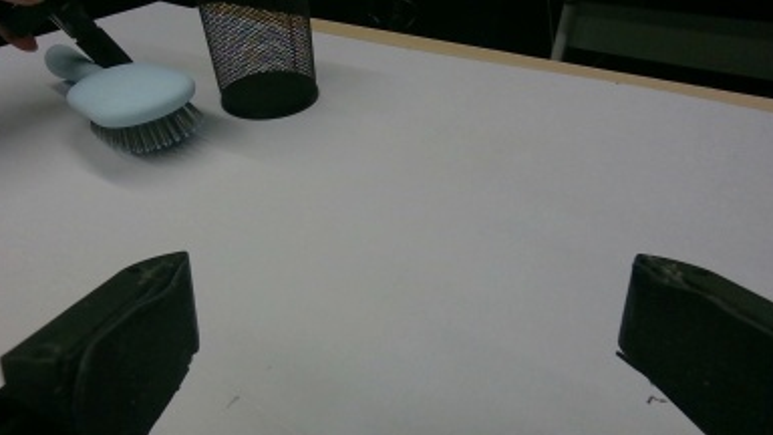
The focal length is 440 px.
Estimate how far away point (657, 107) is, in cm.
34.3
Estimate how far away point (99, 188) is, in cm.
28.4
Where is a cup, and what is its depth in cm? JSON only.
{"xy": [256, 29], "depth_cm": 30.3}
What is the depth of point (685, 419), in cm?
16.2
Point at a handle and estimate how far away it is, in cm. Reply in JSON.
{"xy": [71, 65], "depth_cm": 38.3}
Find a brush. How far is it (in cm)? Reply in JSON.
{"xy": [129, 95], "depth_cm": 30.0}
